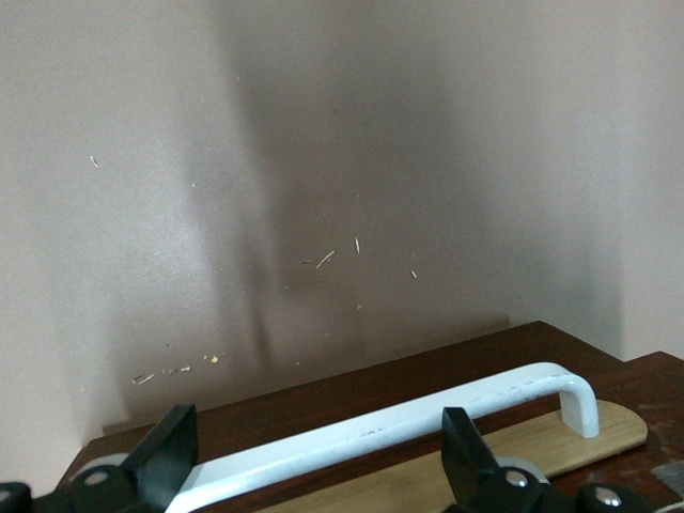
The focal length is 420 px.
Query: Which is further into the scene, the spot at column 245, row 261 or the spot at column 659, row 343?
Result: spot at column 659, row 343
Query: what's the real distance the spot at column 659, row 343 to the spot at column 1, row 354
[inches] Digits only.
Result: 19.7
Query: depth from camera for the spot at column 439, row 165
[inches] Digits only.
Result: 11.3
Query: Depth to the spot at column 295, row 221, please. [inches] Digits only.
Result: 10.8
